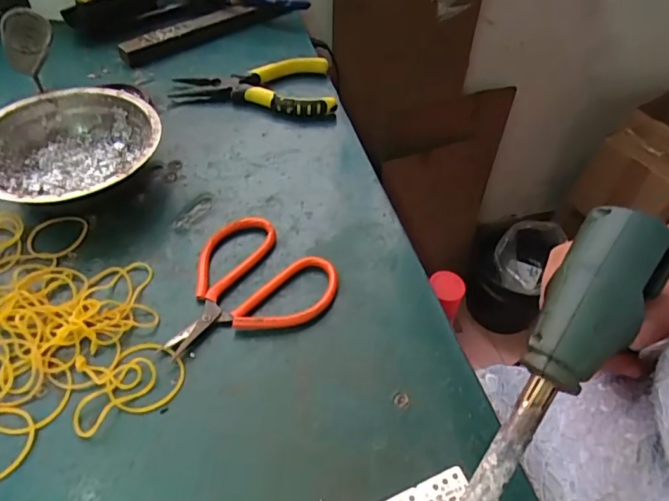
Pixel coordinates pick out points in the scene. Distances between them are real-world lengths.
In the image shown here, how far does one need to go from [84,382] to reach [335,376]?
5.47 inches

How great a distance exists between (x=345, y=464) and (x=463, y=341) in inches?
34.80

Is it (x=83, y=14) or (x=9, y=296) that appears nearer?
(x=9, y=296)

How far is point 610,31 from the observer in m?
0.792

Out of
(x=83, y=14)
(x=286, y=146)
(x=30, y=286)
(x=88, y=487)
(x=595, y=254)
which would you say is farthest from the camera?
(x=83, y=14)

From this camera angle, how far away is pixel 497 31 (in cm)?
73.1

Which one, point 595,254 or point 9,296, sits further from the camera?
point 9,296

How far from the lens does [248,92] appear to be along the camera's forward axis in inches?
17.29

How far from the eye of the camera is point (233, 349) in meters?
0.298

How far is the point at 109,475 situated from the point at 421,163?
0.750m

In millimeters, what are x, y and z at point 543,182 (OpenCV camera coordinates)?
(490, -160, 1133)

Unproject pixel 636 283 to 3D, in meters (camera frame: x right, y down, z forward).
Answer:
(0.133, 0.014, 0.213)

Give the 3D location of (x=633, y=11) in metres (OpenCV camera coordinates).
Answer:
(0.488, -0.390, 0.768)

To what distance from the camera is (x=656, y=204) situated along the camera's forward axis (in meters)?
0.849

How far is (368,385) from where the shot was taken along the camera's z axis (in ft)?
0.947

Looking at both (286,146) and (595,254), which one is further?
(286,146)

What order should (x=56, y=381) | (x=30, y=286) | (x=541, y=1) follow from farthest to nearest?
(x=541, y=1), (x=30, y=286), (x=56, y=381)

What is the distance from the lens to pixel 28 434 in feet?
0.864

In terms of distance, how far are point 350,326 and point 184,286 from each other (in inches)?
4.39

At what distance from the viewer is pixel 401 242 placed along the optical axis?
35.8 centimetres

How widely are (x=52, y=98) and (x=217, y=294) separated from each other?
220mm

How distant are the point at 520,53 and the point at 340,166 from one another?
56.1 centimetres

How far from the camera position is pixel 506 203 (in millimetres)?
1173
